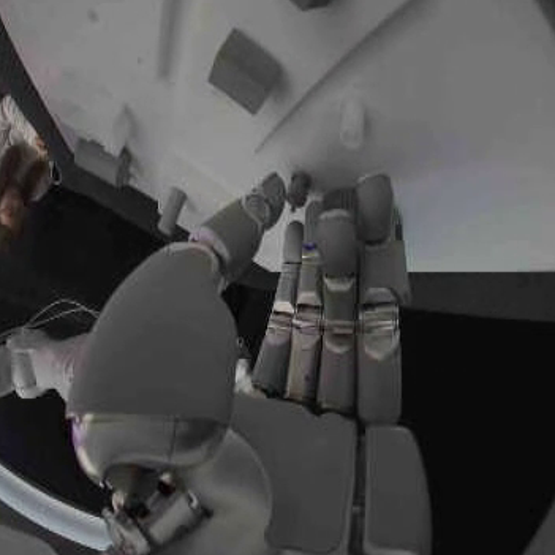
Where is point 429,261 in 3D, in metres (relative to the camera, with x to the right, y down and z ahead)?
(0.119, -0.009, 0.148)

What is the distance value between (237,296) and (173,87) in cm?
129.4

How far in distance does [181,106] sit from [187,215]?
0.536 ft

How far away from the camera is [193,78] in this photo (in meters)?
0.08

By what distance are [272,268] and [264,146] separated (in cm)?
20.5

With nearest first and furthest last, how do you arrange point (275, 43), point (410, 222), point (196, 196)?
1. point (275, 43)
2. point (410, 222)
3. point (196, 196)

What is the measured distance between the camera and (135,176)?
0.751ft

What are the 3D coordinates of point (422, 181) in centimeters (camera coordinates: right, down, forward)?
(7.5, -3.8, 9.3)

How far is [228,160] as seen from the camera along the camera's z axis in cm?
13.8

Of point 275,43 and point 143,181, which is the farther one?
point 143,181

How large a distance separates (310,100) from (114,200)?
57.6cm

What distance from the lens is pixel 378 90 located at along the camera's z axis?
0.07 metres

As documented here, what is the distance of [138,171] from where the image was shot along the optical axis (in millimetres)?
211

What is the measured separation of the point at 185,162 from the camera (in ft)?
0.51

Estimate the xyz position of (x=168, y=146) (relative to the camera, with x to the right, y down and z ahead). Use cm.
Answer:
(-8.5, -8.6, 14.6)

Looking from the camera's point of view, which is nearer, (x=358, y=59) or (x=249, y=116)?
(x=358, y=59)

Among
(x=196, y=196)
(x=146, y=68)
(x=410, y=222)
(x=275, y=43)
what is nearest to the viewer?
(x=275, y=43)

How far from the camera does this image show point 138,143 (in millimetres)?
154

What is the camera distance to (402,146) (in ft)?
0.28

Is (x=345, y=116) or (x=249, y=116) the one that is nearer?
(x=345, y=116)

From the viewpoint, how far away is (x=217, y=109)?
0.328 ft

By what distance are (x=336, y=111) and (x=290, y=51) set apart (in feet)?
0.10
